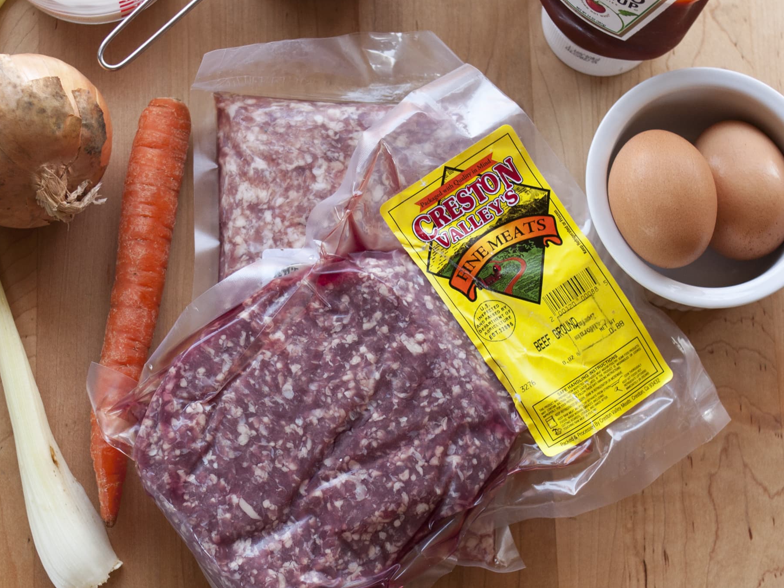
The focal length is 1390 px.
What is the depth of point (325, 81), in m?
0.654
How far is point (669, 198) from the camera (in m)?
0.570
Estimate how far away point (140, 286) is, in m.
0.640
